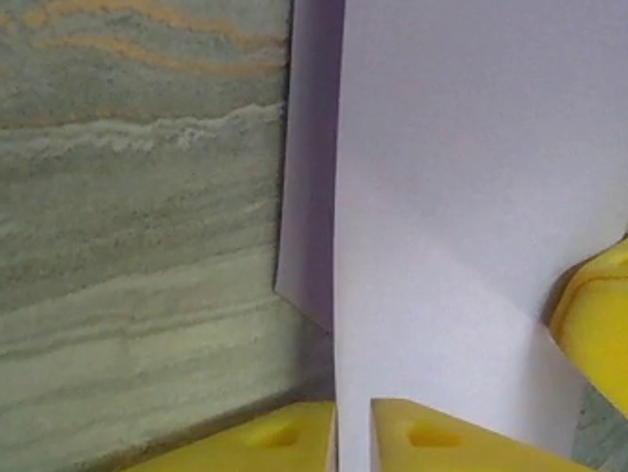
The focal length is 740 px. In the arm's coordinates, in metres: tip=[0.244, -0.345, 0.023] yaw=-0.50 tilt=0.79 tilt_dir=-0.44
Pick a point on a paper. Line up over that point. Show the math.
Paper: at (519, 49)
Where the gripper would land: (303, 406)
Error right in the picture ≈ 0.042 m
Error up in the picture ≈ 0.041 m
Picture right, in the arm's axes = (cos(yaw), sin(yaw)) = (cos(-0.50), sin(-0.50)) = (0.878, -0.479)
Picture up, in the arm's axes = (-sin(yaw), cos(yaw)) = (0.479, 0.878)
Move = error right * picture right + error up * picture up = 0.042 * (0.878, -0.479) + 0.041 * (0.479, 0.878) = (0.057, 0.016) m
New position = tip + move = (0.244, -0.345) + (0.057, 0.016) = (0.301, -0.329) m
Distance to move = sqrt(0.057^2 + 0.016^2) = 0.059 m
Lined up already (within 0.02 m)? 0.059 >= 0.02, so no
